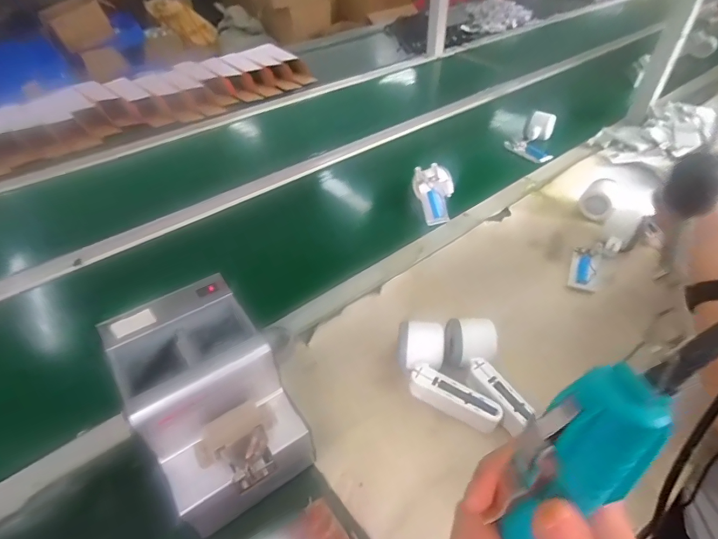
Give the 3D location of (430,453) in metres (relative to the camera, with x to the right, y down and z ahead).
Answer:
(0.076, 0.196, 0.441)

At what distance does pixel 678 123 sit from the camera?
863 millimetres

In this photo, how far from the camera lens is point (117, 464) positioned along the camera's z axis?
422mm

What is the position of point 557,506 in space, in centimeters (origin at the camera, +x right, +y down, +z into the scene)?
(8.6, 10.2, 17.8)

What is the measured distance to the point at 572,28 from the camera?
1.776 metres

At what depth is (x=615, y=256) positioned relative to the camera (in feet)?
2.144

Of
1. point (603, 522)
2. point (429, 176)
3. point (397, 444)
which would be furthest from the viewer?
point (429, 176)

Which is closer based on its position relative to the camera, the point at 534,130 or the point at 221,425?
the point at 221,425

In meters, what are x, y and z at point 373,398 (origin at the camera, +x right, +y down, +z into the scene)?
(0.017, 0.150, 0.484)

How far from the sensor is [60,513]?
0.386 m

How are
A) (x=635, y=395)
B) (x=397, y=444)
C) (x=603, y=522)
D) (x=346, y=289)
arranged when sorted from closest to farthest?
(x=635, y=395) < (x=603, y=522) < (x=397, y=444) < (x=346, y=289)

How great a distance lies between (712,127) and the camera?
31.88 inches

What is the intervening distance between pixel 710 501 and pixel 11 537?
29.47 inches

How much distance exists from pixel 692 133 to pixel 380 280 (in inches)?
28.30

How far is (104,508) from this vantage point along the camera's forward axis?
1.311ft

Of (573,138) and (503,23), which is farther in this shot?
(503,23)

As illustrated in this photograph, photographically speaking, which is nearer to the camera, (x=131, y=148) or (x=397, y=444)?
(x=397, y=444)

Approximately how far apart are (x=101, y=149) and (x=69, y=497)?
84.0 cm

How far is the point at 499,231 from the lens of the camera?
27.63 inches

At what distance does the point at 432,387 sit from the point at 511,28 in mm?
1649

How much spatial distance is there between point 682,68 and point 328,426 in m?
1.723

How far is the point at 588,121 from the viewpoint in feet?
3.356

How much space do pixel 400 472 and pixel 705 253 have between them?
385 millimetres
